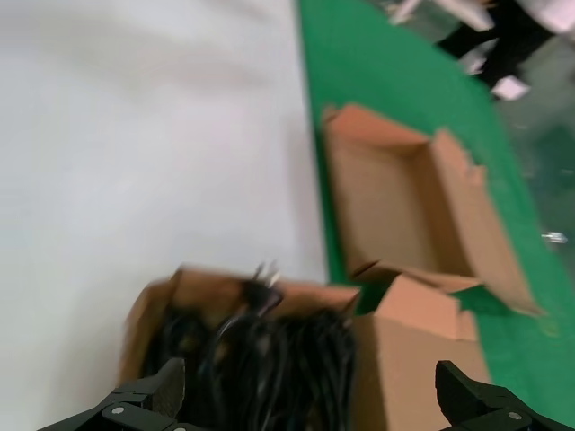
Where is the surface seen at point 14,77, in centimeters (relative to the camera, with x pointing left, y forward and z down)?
(25.8, 32.7, -13.2)

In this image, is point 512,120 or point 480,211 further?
point 512,120

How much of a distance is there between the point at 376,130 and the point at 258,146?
0.197m

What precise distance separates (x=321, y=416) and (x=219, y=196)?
0.766 ft

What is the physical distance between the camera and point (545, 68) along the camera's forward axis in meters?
4.748

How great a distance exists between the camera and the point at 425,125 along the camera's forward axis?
702 mm

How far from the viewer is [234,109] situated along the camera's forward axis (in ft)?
1.502

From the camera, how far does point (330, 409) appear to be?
289mm

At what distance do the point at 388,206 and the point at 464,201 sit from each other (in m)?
0.162

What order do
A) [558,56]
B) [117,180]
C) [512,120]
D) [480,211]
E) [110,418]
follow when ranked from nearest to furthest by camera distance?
[110,418]
[117,180]
[480,211]
[512,120]
[558,56]

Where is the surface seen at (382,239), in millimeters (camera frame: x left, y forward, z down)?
(-124, 471, 29)

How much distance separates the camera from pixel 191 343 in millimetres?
280

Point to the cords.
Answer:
(270,360)

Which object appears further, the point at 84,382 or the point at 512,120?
the point at 512,120

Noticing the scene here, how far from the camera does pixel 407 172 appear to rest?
22.93 inches

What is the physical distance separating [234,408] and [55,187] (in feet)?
0.777

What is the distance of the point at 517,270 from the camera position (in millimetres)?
609

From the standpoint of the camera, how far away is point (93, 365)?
10.03 inches
